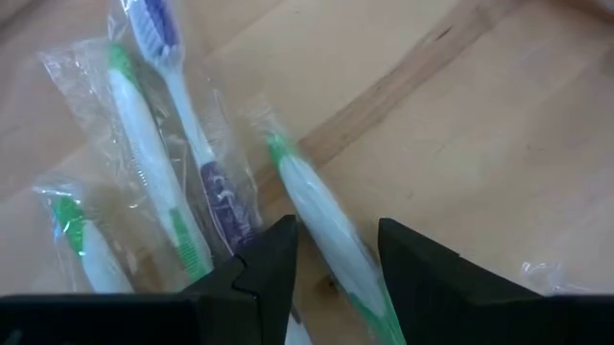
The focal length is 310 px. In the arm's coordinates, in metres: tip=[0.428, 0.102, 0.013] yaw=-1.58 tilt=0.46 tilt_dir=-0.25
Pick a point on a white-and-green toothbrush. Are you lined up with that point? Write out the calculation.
White-and-green toothbrush: at (317, 206)
Going straight down, the gripper lands at: (338, 229)
Error right in the picture: about -0.009 m
Error up in the picture: about 0.008 m
Picture right, in the arm's axes = (cos(yaw), sin(yaw)) = (cos(-1.58), sin(-1.58)) = (-0.009, -1.000)
Picture up, in the arm's axes = (-sin(yaw), cos(yaw)) = (1.000, -0.009)
Move = error right * picture right + error up * picture up = -0.009 * (-0.009, -1.000) + 0.008 * (1.000, -0.009) = (0.008, 0.009) m
Target = tip + move = (0.428, 0.102) + (0.008, 0.009) = (0.436, 0.111) m
Distance to move = sqrt(0.008^2 + 0.009^2) = 0.012 m
Lined up (within 0.02 m)? 0.012 < 0.02, so yes
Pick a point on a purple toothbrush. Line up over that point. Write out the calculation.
Purple toothbrush: at (192, 116)
Going straight down, the gripper lands at: (338, 229)
Error right in the picture: about -0.049 m
Error up in the picture: about 0.038 m
Picture right, in the arm's axes = (cos(yaw), sin(yaw)) = (cos(-1.58), sin(-1.58)) = (-0.009, -1.000)
Picture up, in the arm's axes = (-sin(yaw), cos(yaw)) = (1.000, -0.009)
Move = error right * picture right + error up * picture up = -0.049 * (-0.009, -1.000) + 0.038 * (1.000, -0.009) = (0.038, 0.049) m
Target = tip + move = (0.428, 0.102) + (0.038, 0.049) = (0.466, 0.151) m
Distance to move = sqrt(0.038^2 + 0.049^2) = 0.062 m
Lined up before the move (within 0.02 m)? 0.062 >= 0.02, so no
